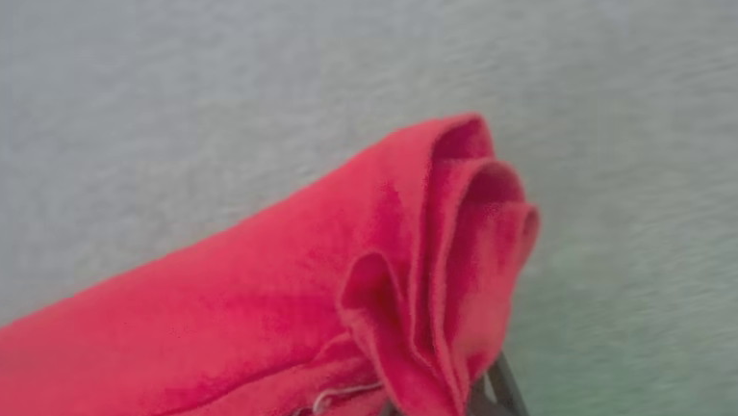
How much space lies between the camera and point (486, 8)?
18.2cm

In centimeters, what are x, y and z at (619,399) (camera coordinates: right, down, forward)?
(7.0, 5.3, 12.0)

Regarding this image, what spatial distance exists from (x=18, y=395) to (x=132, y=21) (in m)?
0.16

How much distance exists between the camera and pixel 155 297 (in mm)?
162

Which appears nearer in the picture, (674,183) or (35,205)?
(674,183)

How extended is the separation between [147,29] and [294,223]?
13.8cm

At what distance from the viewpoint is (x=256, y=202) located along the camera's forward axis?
0.583ft

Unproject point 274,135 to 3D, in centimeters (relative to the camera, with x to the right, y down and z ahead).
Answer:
(-3.4, -2.7, 18.8)

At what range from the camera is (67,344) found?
0.550ft

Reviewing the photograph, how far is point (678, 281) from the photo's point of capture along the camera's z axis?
12.5 cm

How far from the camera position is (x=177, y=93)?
0.21m

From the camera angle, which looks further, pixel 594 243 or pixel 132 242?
pixel 132 242

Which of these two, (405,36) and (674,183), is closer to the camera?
(674,183)

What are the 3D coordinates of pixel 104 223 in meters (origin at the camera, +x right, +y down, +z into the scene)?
(-0.099, 0.007, 0.195)

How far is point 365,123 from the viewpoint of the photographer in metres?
0.18

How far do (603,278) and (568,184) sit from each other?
0.03m

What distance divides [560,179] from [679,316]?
0.05 m

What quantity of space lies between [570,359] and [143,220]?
159 millimetres

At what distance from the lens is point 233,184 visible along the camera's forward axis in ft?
0.60

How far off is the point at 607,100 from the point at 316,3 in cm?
12.4

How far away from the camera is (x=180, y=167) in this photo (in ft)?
0.64
